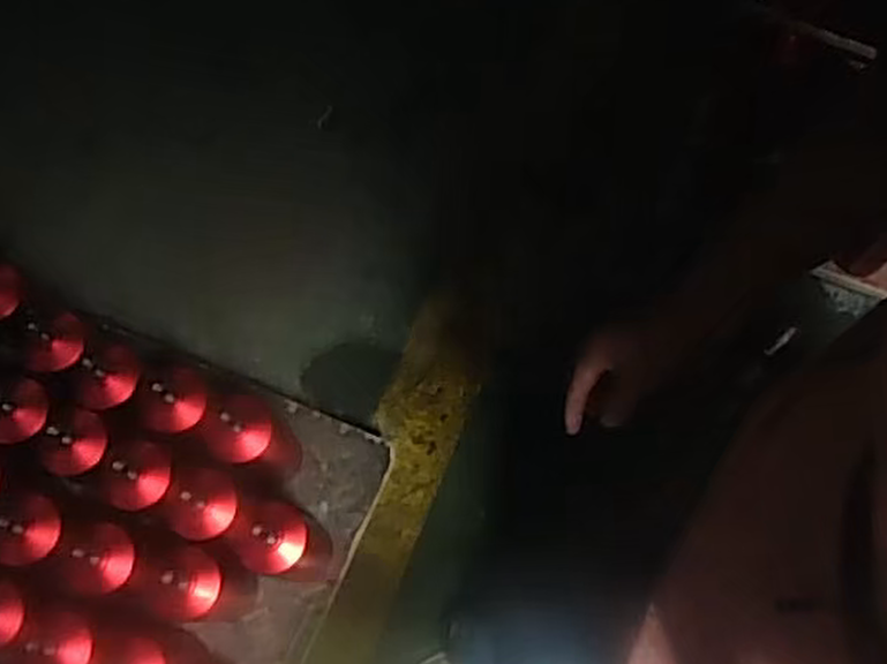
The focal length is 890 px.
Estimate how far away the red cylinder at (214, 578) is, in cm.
108.9
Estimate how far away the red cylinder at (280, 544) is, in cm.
109.7
